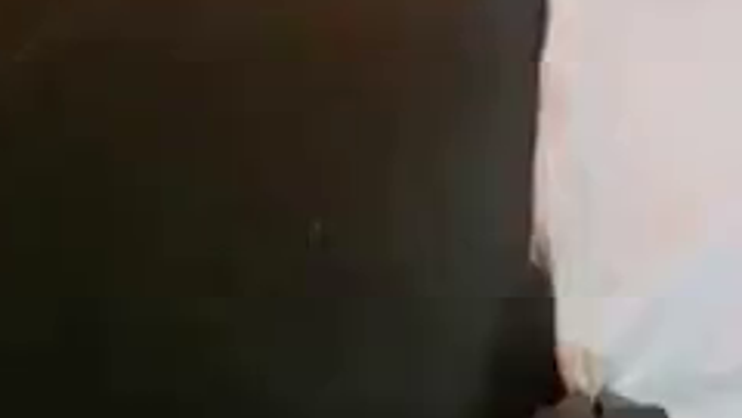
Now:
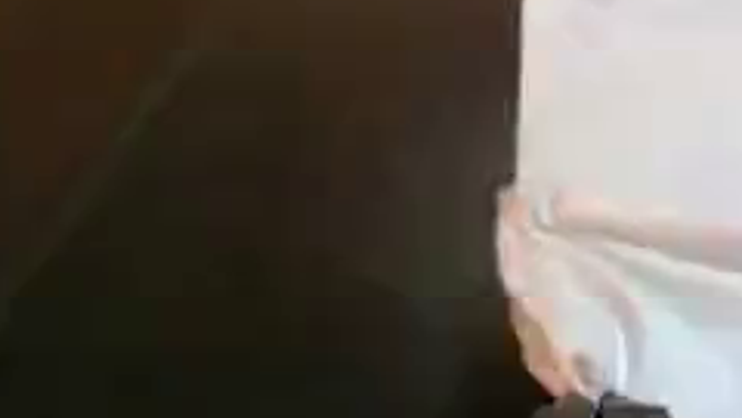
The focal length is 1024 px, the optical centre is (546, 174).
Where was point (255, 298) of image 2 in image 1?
[73, 358]
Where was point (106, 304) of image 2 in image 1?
out of view
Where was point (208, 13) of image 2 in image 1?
out of view
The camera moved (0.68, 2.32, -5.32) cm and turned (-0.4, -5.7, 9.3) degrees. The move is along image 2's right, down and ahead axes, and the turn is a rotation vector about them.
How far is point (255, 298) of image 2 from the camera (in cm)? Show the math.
In image 1: (73, 358)
Lens distortion: small
Without the rotation = (73, 358) rotated by (0.4, 5.7, -9.3) degrees = (225, 407)
Shift in y = 407 - 298 = 109 px
Pixels from centre = 407 - 174 = 233 px
Depth = (focal length * move down - pixels from centre * move ahead) / shift = (1024 * 2.32 - 233 * (-5.32)) / 109 = (2375.68 - (-1239.56)) / 109 = 3615.24 / 109 = 33.2 cm
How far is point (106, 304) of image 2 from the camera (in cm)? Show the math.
In image 1: out of view, so can't triangulate
Depth by eye ≈ 33.2 cm
